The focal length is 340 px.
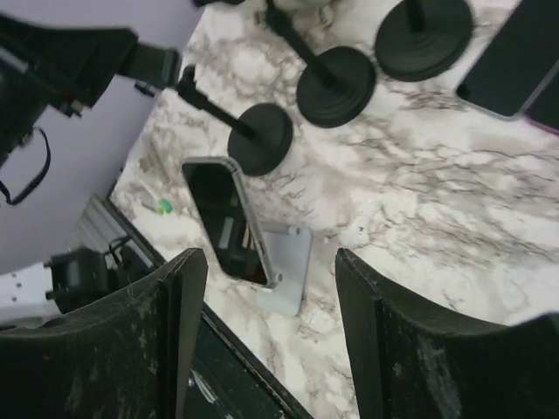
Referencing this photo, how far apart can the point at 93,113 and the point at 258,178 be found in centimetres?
40.6

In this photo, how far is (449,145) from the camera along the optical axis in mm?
365

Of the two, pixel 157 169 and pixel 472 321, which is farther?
pixel 157 169

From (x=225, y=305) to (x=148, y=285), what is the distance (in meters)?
0.40

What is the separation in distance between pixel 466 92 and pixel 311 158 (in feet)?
0.64

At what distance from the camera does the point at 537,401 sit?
36 millimetres

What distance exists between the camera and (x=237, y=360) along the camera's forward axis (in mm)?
456

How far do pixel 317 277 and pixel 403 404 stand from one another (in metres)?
0.35

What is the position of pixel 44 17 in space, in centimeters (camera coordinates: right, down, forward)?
(-39.0, -31.9, 55.4)

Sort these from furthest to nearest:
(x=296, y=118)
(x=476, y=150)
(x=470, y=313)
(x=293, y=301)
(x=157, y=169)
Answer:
(x=157, y=169)
(x=296, y=118)
(x=293, y=301)
(x=476, y=150)
(x=470, y=313)

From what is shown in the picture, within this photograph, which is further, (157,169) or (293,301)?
(157,169)

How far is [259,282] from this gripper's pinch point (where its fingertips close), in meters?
0.23

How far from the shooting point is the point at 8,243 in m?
0.68

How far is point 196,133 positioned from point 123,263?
270 millimetres

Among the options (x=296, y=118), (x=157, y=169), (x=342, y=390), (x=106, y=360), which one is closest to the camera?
(x=106, y=360)

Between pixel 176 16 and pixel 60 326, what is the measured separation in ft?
2.54

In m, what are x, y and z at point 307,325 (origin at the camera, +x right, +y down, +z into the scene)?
(0.030, 0.136, 0.410)

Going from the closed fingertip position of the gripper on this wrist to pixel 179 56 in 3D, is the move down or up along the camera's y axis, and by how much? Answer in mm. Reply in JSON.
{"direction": "up", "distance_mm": 167}

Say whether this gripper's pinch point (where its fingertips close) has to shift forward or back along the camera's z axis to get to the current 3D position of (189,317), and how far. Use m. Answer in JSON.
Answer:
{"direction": "back", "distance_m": 0.025}

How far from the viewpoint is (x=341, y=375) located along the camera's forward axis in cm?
37.5

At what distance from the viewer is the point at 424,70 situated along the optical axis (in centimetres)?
38.3

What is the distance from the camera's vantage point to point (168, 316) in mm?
103

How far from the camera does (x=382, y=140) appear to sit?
0.41 meters

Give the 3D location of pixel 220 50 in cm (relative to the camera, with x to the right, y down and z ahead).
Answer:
(-11.2, -29.3, 61.6)

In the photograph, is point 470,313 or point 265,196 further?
point 265,196

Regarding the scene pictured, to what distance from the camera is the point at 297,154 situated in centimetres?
47.2

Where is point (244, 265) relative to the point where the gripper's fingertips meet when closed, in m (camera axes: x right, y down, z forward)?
(-0.034, 0.039, 0.222)
